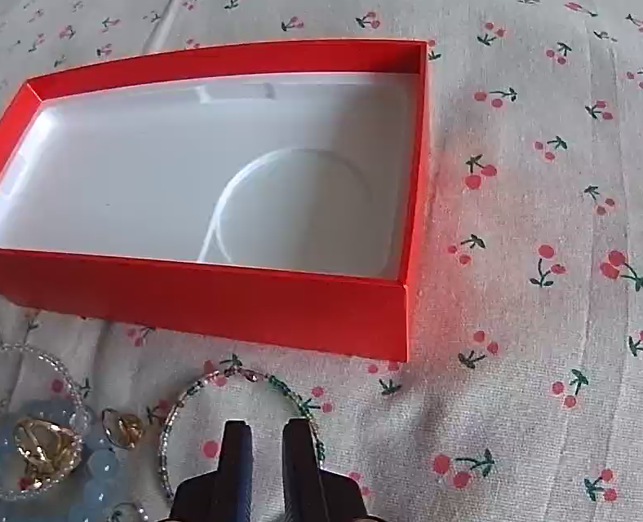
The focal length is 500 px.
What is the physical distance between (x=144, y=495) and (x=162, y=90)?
0.156 meters

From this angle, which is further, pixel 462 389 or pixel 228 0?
pixel 228 0

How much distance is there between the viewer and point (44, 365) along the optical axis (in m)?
0.188

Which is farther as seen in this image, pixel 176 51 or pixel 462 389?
pixel 176 51

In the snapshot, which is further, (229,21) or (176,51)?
(229,21)

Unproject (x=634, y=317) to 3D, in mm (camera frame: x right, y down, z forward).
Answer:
(108, 17, 148)

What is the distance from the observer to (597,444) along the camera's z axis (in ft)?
0.442

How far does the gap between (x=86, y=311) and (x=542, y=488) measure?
7.10 inches

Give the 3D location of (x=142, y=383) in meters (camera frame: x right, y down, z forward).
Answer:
(-0.067, 0.046, 0.177)

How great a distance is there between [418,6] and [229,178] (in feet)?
0.447

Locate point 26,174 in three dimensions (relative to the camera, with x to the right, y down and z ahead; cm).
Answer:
(-12.7, -4.1, 19.1)

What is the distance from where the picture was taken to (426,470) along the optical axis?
5.68 inches

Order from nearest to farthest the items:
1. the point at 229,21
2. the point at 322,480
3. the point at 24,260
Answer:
the point at 322,480, the point at 24,260, the point at 229,21

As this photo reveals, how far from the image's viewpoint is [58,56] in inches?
10.98

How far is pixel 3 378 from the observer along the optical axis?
0.189 metres

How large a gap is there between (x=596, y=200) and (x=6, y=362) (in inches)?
10.12

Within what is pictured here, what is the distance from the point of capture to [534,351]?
15.1cm

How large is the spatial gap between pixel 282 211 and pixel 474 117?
9.8 centimetres

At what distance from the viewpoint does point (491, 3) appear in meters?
0.217

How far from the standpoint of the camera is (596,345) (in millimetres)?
147

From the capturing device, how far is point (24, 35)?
12.03 inches

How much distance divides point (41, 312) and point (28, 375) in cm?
2.9

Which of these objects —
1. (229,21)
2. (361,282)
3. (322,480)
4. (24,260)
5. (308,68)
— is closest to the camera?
(322,480)
